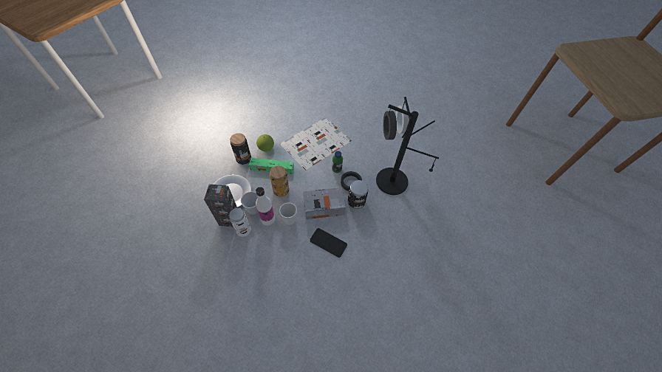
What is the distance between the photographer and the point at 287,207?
135.4 cm

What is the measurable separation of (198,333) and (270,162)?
74.7cm

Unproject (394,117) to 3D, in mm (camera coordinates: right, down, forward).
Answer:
(228, -247, 1174)

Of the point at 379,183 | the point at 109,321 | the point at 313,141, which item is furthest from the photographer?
the point at 313,141

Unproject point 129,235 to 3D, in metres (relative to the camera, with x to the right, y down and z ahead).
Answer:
(-0.822, 0.201, 1.328)

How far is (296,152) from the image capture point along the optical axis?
1.590 meters

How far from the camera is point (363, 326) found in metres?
1.167

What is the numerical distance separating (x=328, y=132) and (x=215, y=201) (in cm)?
71.3

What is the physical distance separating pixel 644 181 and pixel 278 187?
174.0 cm

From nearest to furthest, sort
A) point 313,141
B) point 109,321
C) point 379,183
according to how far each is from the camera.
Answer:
point 109,321 < point 379,183 < point 313,141

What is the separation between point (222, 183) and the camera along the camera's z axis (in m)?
1.466

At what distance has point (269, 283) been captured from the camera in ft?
4.069

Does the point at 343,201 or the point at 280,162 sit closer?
the point at 343,201

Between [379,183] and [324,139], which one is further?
[324,139]

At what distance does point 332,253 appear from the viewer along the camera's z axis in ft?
4.285

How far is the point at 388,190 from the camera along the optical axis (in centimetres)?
147.2

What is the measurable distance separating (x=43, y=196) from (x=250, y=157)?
895 mm

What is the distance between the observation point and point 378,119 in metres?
1.731

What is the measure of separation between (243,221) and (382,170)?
2.217ft

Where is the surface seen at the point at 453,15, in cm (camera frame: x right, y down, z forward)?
(86.9, -121.0, 231.0)

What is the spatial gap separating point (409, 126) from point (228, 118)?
98.2 cm

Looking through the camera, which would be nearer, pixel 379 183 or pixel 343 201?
pixel 343 201

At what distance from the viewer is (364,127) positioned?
169.6 centimetres
